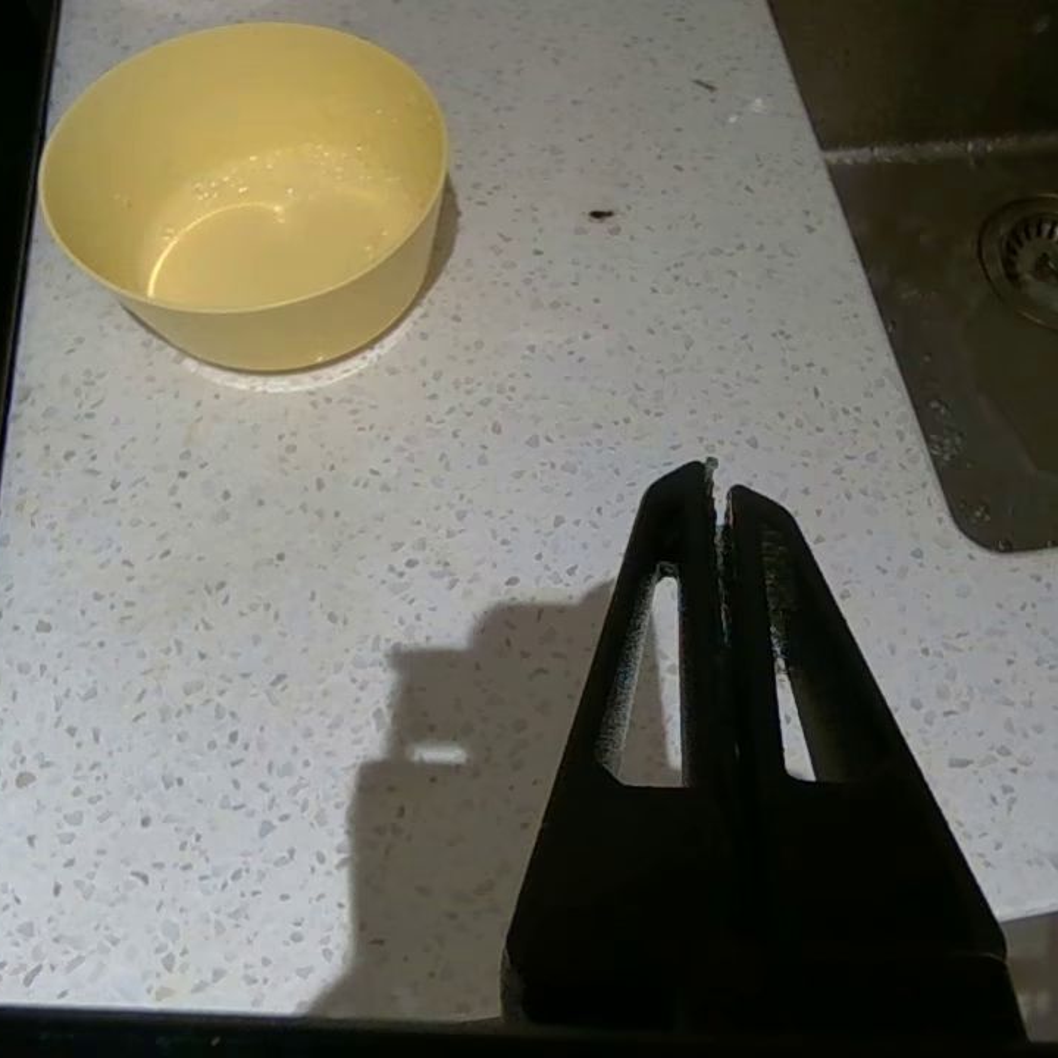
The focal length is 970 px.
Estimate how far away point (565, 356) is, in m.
0.33
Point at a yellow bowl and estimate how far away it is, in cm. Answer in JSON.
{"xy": [243, 193], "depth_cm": 34.8}
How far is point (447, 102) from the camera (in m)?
0.37
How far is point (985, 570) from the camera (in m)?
0.30
